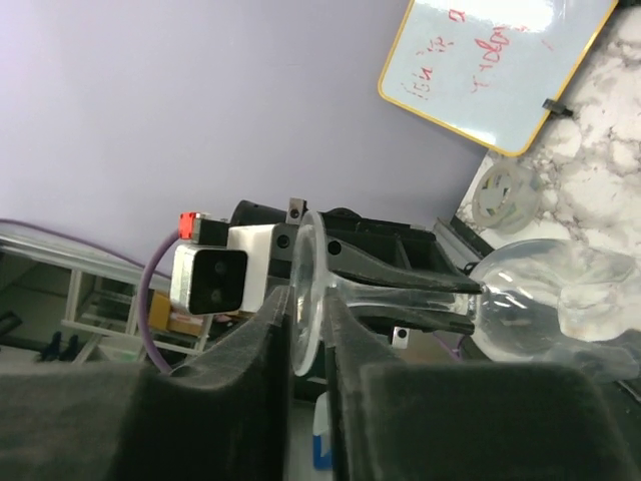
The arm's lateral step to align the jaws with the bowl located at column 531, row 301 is 10.0 centimetres to the right.
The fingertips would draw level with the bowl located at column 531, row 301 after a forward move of 1.2 centimetres.
